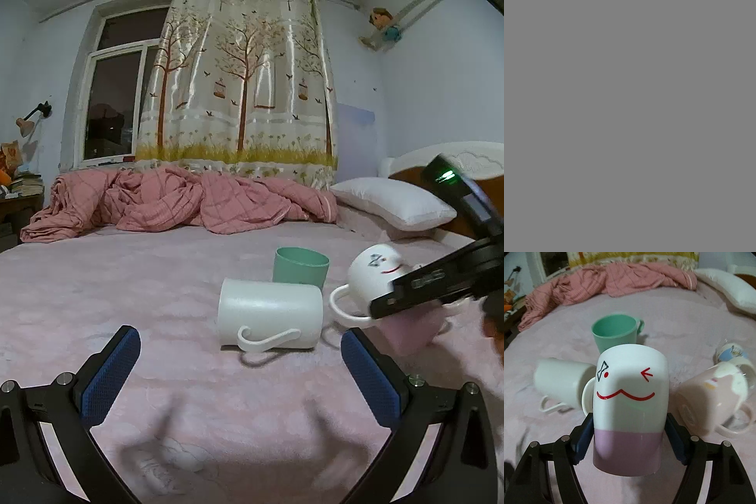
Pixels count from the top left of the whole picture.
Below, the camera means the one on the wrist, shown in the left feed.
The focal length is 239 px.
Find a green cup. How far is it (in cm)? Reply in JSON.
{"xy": [299, 269], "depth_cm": 34.0}
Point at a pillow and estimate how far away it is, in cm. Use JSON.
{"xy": [390, 201], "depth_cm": 82.5}
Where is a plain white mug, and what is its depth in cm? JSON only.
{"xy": [269, 317], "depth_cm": 23.7}
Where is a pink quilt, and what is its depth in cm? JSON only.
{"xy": [170, 201], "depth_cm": 96.6}
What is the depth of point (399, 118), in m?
1.130
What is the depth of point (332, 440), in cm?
13.1
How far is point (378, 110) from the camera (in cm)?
126.0
